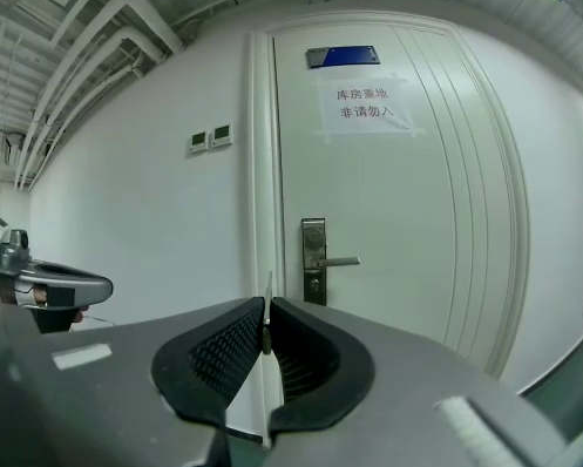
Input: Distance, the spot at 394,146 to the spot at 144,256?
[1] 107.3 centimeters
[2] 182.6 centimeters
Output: 1
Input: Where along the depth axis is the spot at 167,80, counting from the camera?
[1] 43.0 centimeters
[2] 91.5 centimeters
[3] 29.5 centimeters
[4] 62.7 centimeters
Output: 4
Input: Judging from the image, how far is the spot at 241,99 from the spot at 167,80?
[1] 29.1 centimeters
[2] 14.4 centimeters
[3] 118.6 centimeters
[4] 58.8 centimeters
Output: 4
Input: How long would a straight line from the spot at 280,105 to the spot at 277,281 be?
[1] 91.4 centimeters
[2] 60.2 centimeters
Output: 2
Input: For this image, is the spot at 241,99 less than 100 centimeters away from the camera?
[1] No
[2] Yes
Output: 2
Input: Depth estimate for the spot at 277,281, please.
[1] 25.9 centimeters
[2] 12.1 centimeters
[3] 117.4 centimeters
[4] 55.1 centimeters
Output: 4
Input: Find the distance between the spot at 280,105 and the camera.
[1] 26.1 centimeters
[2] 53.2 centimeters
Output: 2
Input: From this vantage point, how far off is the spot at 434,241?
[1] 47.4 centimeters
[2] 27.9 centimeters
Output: 1
